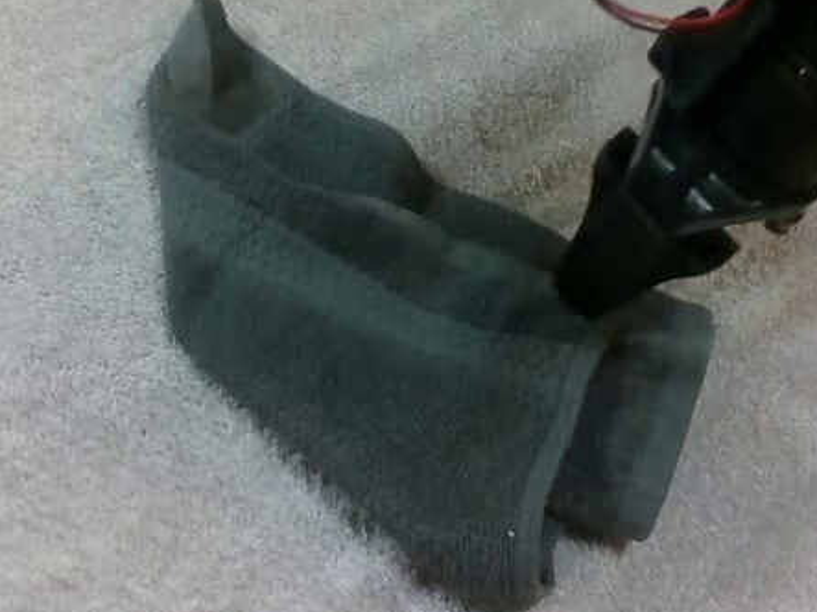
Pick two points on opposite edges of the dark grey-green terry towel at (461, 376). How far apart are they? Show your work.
Actual size ~ 20.0 cm
Endpoints: (160, 183), (661, 505)
Size in pixels = sqrt((661 - 160)**2 + (505 - 183)**2) = 596 px
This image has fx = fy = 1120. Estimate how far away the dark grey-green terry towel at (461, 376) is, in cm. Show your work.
Distance = focal length * actual size / size in pixels = 1120 * 20.0 / 596 = 37.6 cm
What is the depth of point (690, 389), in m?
0.390
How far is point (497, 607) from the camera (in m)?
0.343
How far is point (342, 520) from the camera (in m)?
0.340
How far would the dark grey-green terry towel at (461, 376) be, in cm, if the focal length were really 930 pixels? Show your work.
Distance = focal length * actual size / size in pixels = 930 * 20.0 / 596 = 31.2 cm
